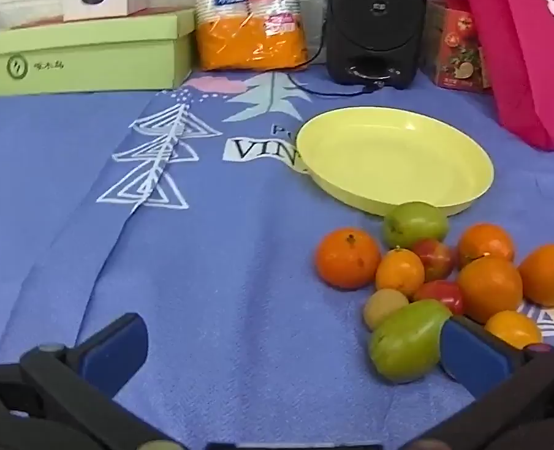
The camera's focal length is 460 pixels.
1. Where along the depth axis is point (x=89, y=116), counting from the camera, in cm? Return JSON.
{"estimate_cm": 47.0}
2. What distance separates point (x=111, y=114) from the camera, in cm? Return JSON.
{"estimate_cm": 47.3}
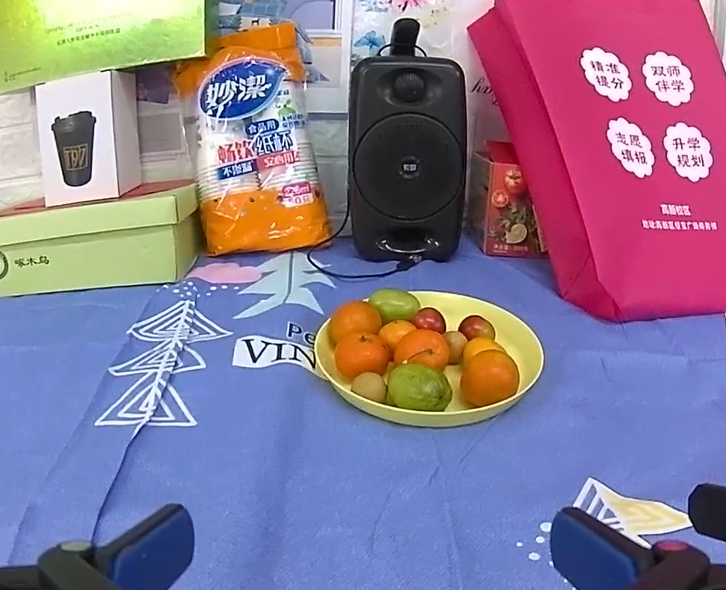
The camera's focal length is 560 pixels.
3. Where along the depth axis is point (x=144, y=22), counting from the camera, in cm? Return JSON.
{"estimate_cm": 52.4}
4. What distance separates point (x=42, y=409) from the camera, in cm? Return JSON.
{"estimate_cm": 36.3}
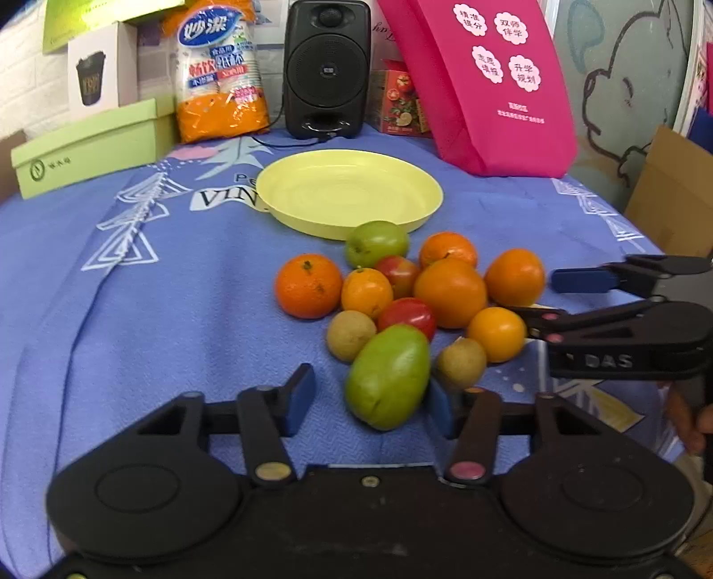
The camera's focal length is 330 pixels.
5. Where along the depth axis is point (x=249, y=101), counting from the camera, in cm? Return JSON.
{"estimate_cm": 41.9}
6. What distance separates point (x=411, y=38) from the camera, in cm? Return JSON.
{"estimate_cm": 38.7}
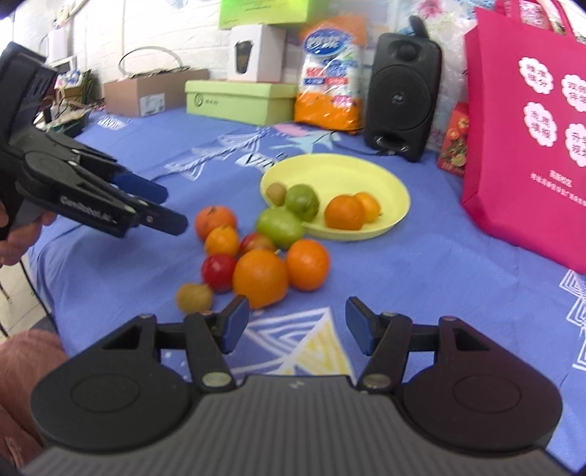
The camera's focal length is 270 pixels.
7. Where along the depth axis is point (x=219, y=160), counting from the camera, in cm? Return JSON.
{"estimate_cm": 39.2}
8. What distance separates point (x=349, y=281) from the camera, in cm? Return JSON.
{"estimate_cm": 22.7}
